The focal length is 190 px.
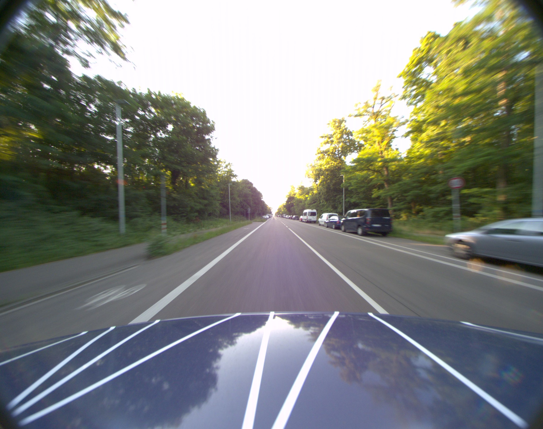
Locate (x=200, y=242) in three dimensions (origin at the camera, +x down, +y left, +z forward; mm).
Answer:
(1644, 4558, 12088)

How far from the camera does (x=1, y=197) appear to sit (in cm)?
946

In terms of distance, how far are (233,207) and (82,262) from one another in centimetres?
4376

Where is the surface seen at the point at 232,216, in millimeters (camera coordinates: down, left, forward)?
(80, 10018, 47126)

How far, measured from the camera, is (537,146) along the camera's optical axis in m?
9.10

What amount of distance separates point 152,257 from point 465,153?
20.4 m

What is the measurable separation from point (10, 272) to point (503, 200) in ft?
76.7

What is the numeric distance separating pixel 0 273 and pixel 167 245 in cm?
452

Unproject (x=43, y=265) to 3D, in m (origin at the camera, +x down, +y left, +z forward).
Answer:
(1.71, 8.06, 6.71)

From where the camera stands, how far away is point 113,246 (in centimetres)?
986

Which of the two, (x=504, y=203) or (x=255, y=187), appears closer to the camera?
(x=504, y=203)

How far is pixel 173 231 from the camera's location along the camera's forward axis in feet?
53.6

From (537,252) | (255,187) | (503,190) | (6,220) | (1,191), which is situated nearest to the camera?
(537,252)

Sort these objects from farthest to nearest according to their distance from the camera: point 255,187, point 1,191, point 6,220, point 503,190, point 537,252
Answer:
point 255,187 > point 503,190 > point 1,191 > point 6,220 > point 537,252

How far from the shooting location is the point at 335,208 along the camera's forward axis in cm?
3791

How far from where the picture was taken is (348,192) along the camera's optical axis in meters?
35.6

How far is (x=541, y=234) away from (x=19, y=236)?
1627 cm

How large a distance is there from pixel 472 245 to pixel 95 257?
14241mm

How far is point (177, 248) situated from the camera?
31.4 feet

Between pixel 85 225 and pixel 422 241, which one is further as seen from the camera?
pixel 422 241

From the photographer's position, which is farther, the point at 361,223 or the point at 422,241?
the point at 361,223

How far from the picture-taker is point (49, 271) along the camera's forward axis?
20.7 feet

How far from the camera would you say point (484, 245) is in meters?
5.76
